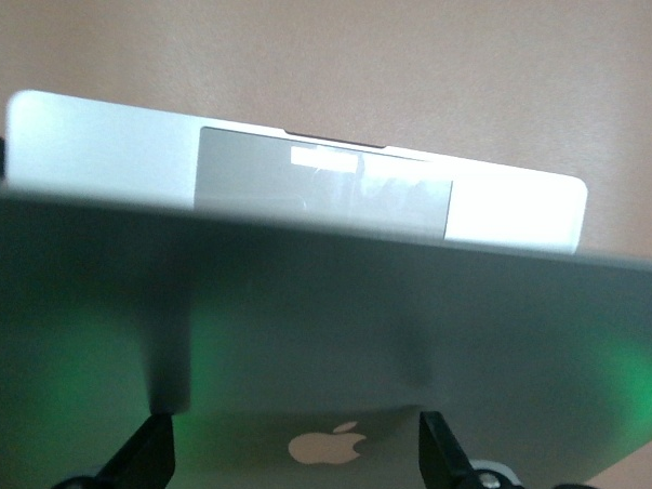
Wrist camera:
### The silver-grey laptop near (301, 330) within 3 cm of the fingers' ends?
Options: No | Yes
No

